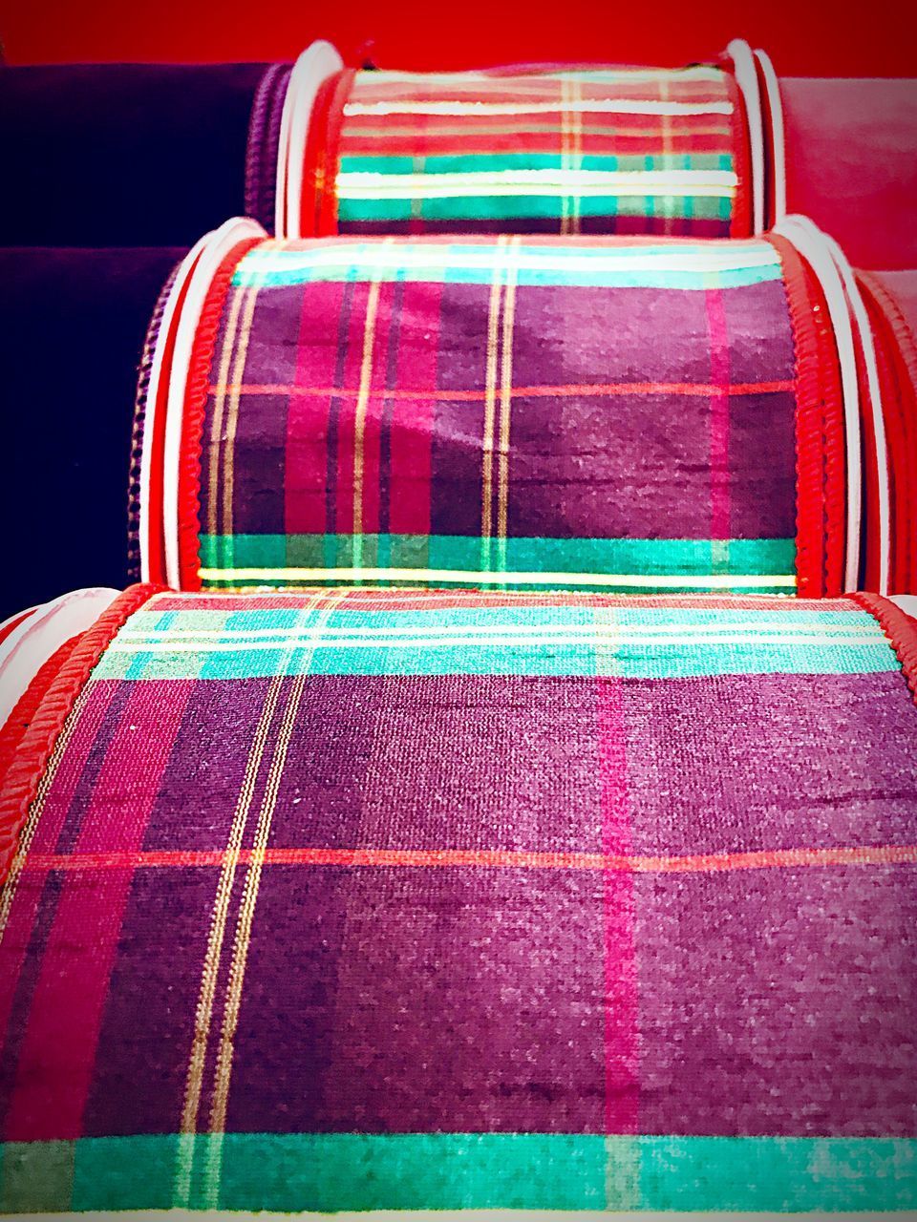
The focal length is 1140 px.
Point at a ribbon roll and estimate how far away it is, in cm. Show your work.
Position in the image: (501, 418)
Edge pixels: (144, 418), (859, 418)
Size in pixels = 859 - 144 = 715 px
Actual size ≈ 7.5 cm
Distance from the camera = focal length × actual size / size in pixels = 1140 × 7.5 / 715 = 12.0 cm
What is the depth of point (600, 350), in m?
0.119
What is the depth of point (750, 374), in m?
0.117
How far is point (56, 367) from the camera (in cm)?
12.4
